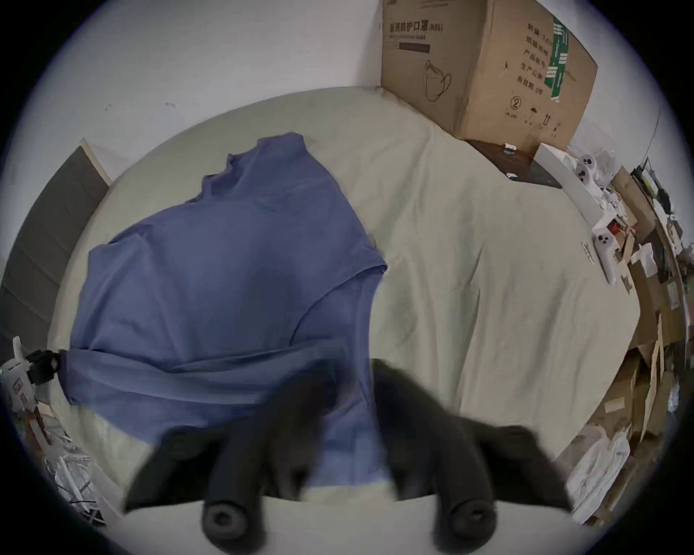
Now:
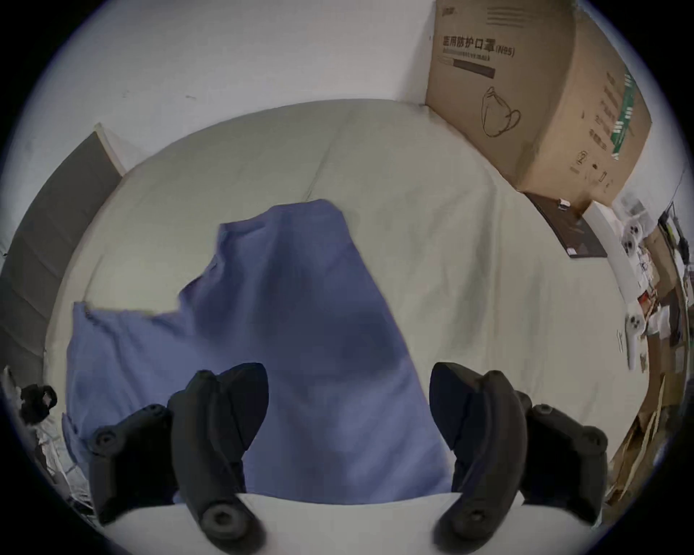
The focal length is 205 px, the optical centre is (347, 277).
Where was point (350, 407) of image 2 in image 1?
[309, 266]
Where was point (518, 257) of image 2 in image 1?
[449, 175]
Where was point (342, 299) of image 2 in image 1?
[303, 205]
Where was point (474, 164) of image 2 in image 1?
[415, 123]
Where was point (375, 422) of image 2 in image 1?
[329, 275]
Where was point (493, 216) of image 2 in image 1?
[426, 152]
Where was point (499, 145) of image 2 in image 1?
[438, 106]
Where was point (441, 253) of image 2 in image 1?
[376, 174]
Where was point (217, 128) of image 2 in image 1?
[197, 127]
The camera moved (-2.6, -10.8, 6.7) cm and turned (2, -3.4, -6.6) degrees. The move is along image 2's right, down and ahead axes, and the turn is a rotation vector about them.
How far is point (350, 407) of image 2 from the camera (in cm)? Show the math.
Match in image 1: (309, 266)
Lens distortion: too large to triangulate
Depth by eye ≈ 13.9 cm
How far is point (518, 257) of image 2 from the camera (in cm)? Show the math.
Match in image 1: (449, 175)
Lens distortion: too large to triangulate
Depth by eye ≈ 20.7 cm
